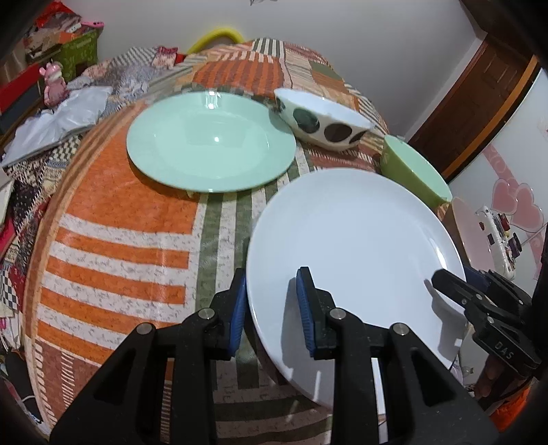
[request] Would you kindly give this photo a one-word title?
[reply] Tableware
[request] The mint green plate @ (210, 142) is how far from the camera? A rough figure will do. Tell me briefly.
[reply] Roughly 0.20 m.
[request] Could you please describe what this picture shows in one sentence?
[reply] Black gripper fingers are at a large white plate, with a pale mint green plate and some cups or bowls nearby on a striped, patterned cloth.
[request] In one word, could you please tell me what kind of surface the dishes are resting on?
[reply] Cloth
